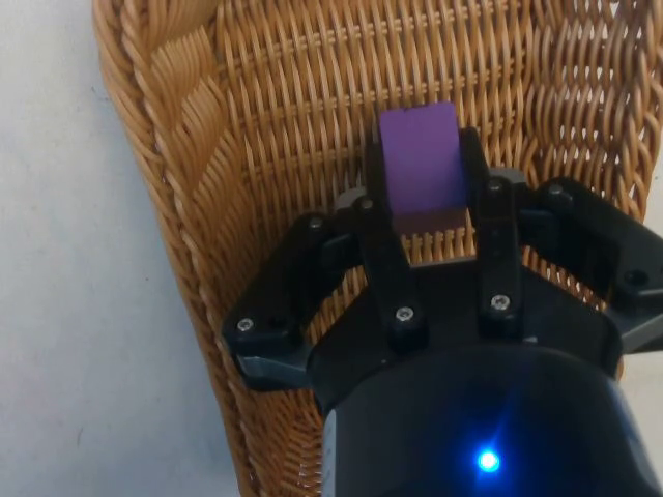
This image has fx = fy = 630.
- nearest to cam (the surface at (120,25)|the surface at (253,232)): the surface at (120,25)
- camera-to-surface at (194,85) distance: 23.6 cm
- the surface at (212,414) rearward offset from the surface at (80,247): 6.6 cm
